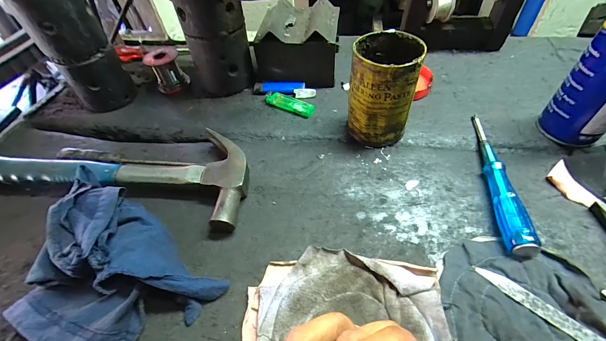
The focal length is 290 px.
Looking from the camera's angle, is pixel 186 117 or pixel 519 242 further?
pixel 186 117

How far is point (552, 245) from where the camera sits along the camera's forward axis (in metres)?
0.272

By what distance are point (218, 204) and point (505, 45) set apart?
0.551 metres

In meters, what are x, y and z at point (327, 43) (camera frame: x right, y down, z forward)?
(0.034, -0.179, 0.407)

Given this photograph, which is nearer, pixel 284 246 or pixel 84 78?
pixel 284 246

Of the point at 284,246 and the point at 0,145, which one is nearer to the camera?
the point at 284,246

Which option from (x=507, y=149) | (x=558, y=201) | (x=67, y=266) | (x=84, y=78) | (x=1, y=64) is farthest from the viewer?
(x=1, y=64)

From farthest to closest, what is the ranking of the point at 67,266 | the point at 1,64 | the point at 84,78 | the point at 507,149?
the point at 1,64, the point at 84,78, the point at 507,149, the point at 67,266

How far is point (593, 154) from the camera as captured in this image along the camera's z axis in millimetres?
327

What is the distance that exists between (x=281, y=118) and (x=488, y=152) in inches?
10.51

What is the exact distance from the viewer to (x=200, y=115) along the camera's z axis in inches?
17.50

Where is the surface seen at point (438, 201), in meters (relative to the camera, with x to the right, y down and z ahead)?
(0.148, 0.034, 0.316)

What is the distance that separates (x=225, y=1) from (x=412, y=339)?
412mm

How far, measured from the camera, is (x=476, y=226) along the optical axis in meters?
0.294

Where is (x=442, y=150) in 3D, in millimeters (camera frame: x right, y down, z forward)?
(176, -25, 366)

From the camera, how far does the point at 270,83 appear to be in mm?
458

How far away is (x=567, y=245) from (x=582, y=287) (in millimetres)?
53

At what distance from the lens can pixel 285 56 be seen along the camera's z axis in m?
0.430

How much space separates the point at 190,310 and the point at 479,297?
0.817 feet

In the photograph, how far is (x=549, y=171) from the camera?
33.2 cm

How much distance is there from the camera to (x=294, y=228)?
1.022 feet

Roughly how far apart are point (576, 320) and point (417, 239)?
0.413 feet

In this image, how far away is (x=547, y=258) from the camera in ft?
0.847
